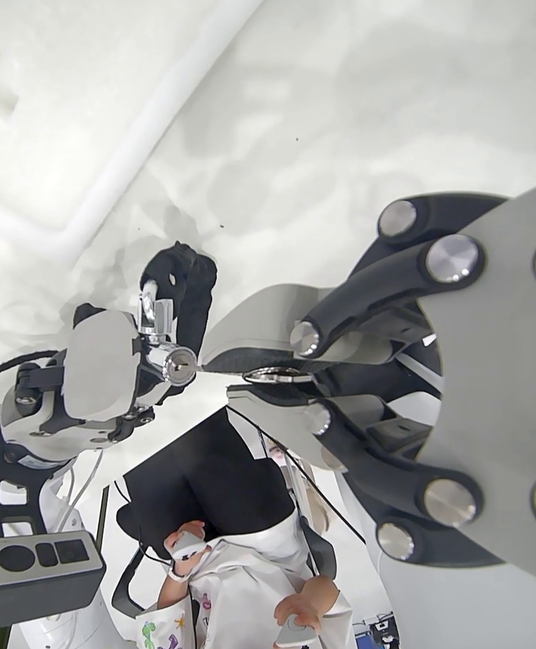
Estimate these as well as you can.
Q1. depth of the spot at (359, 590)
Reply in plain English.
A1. It's about 126.1 inches away.

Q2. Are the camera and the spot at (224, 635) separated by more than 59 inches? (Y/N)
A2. N

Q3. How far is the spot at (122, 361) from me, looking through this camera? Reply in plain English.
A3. Roughly 6.2 inches from the viewpoint.

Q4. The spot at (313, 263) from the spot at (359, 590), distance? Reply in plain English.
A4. About 166.5 inches.

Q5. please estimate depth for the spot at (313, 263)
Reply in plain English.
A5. Somewhere near 12.8 inches.

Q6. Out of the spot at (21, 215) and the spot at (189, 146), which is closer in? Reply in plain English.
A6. The spot at (21, 215) is closer to the camera.

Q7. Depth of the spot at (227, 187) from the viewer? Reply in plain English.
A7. Estimated at 10.4 inches.

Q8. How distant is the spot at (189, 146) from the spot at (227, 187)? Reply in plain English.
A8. That's roughly 1.6 inches.

